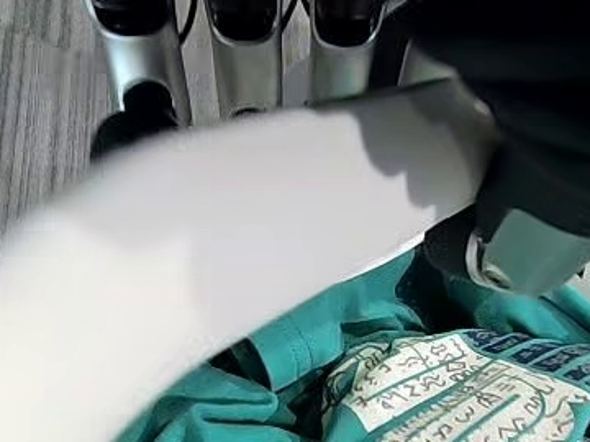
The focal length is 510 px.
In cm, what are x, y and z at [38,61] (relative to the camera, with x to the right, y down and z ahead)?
(-34.2, -21.3, 72.5)

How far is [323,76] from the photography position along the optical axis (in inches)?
4.99

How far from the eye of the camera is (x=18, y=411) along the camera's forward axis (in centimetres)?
5.2

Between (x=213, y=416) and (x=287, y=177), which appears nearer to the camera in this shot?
(x=287, y=177)

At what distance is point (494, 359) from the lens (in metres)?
0.197

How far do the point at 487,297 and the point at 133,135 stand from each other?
17.6cm

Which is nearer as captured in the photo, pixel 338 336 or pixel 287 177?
pixel 287 177

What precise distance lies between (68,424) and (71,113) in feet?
2.462

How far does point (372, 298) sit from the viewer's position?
0.220 m

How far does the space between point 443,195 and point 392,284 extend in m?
0.150

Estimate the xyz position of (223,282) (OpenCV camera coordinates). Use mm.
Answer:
(-9, 8, 63)

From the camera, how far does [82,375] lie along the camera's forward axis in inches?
2.16

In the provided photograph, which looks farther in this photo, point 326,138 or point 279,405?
point 279,405

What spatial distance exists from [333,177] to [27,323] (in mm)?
41

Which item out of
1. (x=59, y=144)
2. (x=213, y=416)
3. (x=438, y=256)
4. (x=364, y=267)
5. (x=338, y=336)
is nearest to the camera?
(x=364, y=267)

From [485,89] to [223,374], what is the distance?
14.8 cm

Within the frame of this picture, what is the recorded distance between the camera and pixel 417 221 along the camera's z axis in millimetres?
82

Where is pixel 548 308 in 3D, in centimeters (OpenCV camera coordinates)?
(11.3, 3.9, 21.7)

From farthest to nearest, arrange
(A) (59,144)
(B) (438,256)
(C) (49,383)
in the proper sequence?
(A) (59,144), (B) (438,256), (C) (49,383)

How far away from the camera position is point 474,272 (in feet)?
0.362

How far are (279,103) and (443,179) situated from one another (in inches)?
2.71

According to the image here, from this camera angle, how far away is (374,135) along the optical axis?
75 mm

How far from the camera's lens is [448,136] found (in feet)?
0.264
